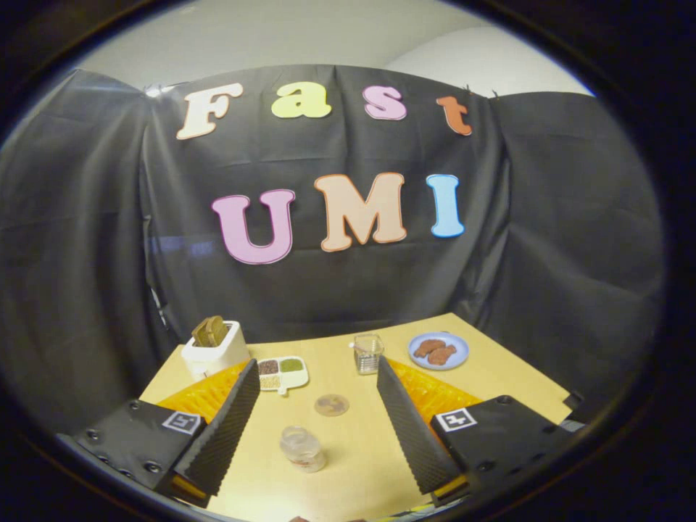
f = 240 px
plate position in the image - column 439, row 349
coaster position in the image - column 331, row 404
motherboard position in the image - No motherboard in this image.
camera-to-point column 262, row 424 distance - 388 millimeters.
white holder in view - Yes.
